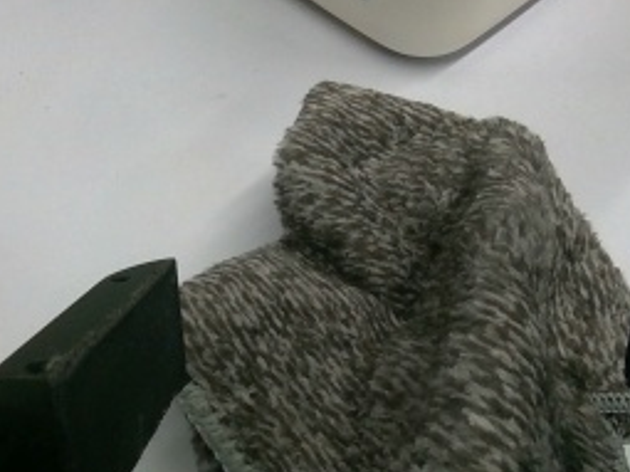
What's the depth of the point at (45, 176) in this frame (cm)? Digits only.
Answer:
21.6
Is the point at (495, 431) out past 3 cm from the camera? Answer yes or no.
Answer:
Yes
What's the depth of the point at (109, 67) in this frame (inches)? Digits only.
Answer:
9.8
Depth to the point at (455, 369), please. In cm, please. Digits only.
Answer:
9.3
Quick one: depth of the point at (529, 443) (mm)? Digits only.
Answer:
85
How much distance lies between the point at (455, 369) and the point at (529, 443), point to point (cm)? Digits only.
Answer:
1.7
